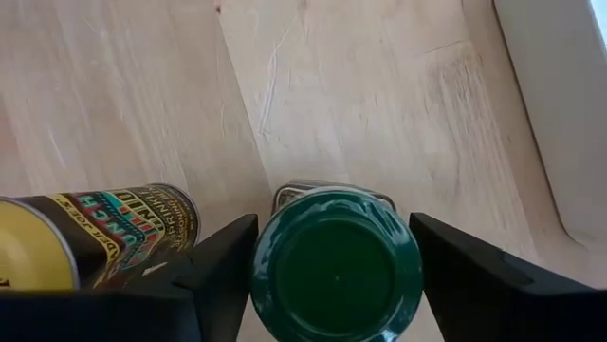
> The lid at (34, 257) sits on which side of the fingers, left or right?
Left.
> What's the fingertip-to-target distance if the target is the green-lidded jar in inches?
1.4 inches.
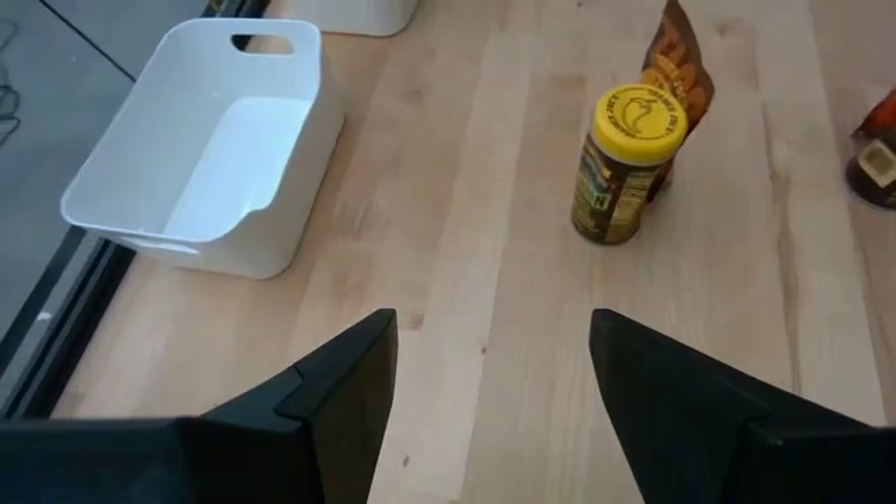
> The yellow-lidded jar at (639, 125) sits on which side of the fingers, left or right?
Right.
